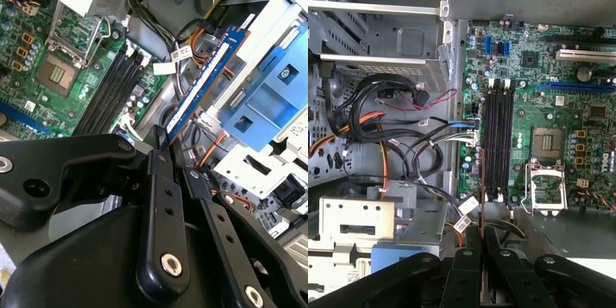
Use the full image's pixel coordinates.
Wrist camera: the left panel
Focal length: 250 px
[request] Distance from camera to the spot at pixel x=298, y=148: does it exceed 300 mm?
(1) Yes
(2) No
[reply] (2) No
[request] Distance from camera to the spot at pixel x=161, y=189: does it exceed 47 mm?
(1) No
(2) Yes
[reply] (2) Yes
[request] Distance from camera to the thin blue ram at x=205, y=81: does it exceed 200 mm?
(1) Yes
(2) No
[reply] (2) No
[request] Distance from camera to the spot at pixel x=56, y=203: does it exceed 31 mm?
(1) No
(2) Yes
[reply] (2) Yes
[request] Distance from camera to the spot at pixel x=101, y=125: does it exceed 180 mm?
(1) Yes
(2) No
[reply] (1) Yes
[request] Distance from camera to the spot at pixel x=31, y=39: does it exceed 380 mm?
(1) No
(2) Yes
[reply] (1) No
